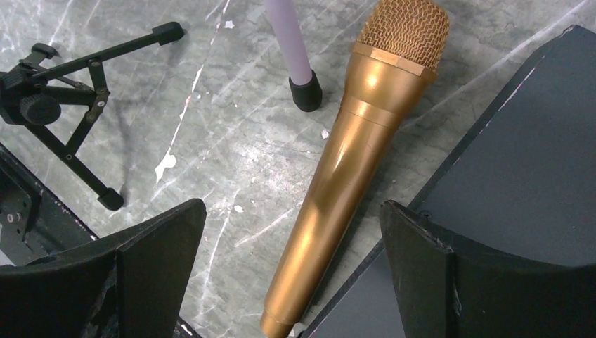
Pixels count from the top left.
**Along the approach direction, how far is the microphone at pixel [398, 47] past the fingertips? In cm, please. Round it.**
6

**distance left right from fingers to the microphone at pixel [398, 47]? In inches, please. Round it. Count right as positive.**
2

